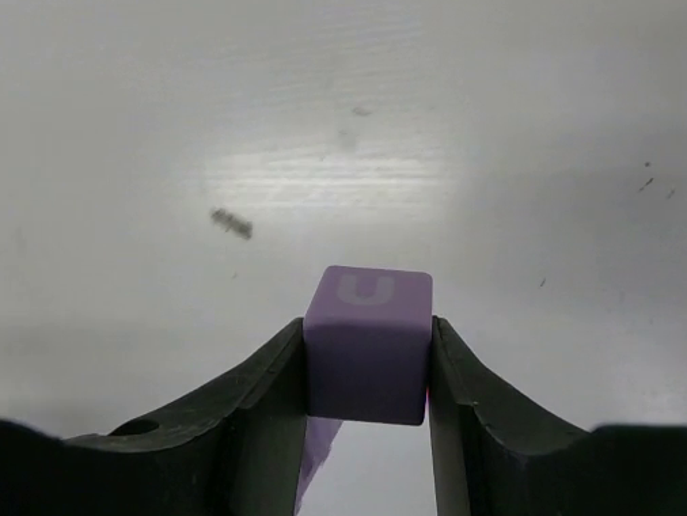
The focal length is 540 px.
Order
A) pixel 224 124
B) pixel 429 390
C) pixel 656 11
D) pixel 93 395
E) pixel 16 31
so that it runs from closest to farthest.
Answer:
pixel 429 390 < pixel 656 11 < pixel 224 124 < pixel 16 31 < pixel 93 395

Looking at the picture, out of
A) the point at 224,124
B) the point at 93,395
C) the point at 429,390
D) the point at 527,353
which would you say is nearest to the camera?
the point at 429,390

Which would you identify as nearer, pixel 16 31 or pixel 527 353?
pixel 527 353

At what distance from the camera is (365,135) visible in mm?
322

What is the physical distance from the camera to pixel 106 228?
15.28 inches

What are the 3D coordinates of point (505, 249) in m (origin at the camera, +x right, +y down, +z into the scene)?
(0.098, -0.005, 0.314)

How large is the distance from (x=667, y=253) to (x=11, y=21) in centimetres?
44.2

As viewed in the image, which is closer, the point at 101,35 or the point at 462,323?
the point at 462,323

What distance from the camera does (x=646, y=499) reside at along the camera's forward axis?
0.029 m

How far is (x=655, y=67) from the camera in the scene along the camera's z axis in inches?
10.64

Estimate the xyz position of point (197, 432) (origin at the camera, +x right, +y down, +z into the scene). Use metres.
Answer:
(-0.019, 0.023, 0.072)

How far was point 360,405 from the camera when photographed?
0.433 feet

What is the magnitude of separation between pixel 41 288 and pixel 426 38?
331mm

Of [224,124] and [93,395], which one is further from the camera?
[93,395]

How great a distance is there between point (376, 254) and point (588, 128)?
0.144 m

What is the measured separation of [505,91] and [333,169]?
0.112 meters

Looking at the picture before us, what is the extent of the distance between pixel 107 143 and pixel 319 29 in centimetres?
16.6

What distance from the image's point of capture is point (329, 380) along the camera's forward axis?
0.430ft

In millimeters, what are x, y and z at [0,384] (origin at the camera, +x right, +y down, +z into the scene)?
(-275, 102, 449)

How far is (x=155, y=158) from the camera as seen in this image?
36.5 cm

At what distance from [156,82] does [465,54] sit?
0.645 feet

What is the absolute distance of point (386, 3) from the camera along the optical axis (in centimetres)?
30.2

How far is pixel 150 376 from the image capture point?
40.7 centimetres
